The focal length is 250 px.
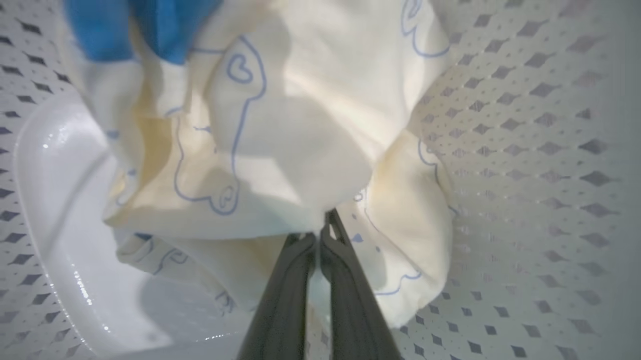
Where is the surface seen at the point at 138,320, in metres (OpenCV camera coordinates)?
(-0.121, 0.097, 0.156)

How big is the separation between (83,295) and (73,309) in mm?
12

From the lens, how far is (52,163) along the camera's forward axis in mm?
137

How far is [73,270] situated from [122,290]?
1.25 inches

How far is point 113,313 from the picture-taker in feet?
0.497

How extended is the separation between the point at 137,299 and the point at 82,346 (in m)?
0.048

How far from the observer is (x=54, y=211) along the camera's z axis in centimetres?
13.9

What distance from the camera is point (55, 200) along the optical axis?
13.9cm

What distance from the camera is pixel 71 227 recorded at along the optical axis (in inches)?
5.59

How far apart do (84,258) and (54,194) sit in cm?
4.3

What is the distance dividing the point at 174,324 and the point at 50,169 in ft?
0.409

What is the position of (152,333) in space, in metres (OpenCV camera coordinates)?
(-0.114, 0.107, 0.159)

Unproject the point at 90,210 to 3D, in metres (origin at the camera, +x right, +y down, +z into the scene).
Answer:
(-0.142, 0.022, 0.144)

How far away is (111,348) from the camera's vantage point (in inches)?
6.05

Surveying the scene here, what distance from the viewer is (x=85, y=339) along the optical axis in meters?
0.148

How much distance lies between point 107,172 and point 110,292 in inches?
3.04

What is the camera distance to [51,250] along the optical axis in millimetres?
139

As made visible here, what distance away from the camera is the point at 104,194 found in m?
0.146
